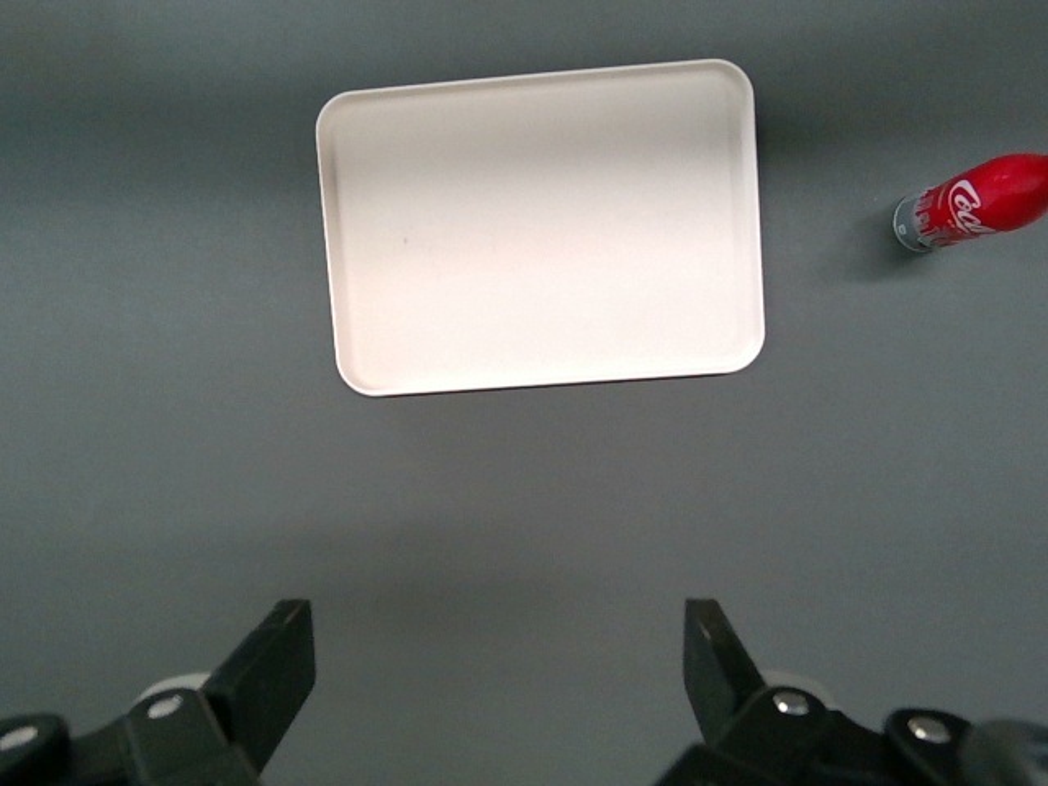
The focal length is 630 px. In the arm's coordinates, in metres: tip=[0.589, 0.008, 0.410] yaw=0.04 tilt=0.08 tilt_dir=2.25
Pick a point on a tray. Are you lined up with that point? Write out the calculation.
Tray: at (547, 228)
Where the gripper would land: (544, 422)
Offset right in the image ≈ 0.007 m
Offset up in the image ≈ 0.171 m
Image right, in the arm's axes = (cos(yaw), sin(yaw)) = (cos(0.04), sin(0.04)) = (0.999, 0.040)
Image up, in the arm's axes = (-sin(yaw), cos(yaw)) = (-0.040, 0.999)
Move = offset right * image right + offset up * image up = 0.007 * (0.999, 0.040) + 0.171 * (-0.040, 0.999) = (0.000, 0.171) m
Goal = tip + move = (0.589, 0.008) + (0.000, 0.171) = (0.589, 0.179) m
Length of the move = sqrt(0.000^2 + 0.171^2) = 0.171 m
Lined up (within 0.02 m)? 0.171 >= 0.02, so no
